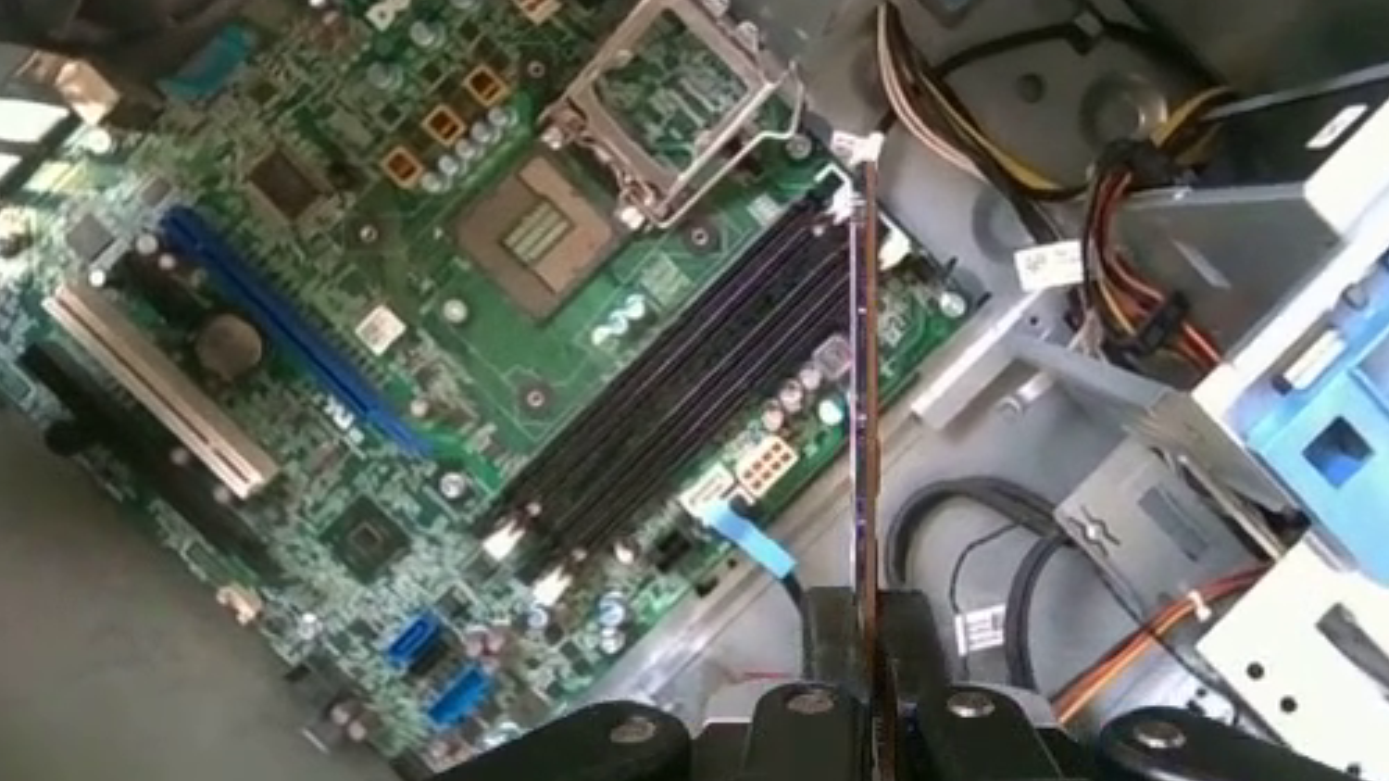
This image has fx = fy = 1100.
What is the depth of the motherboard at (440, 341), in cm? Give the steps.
True size ~ 25.0 cm
Edges: (195, 575), (755, 43)
Apparent size = sqrt((755 - 195)**2 + (575 - 43)**2) = 772 px
Depth = focal length * true size / apparent size = 1100 * 25.0 / 772 = 35.6 cm
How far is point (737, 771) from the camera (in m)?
0.102
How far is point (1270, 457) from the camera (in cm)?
21.1
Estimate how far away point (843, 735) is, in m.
0.111
